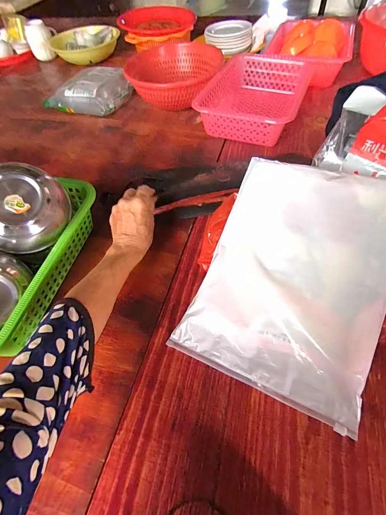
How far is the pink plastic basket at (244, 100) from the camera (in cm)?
65.7
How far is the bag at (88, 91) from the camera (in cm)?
77.2
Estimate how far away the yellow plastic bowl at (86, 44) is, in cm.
102.3
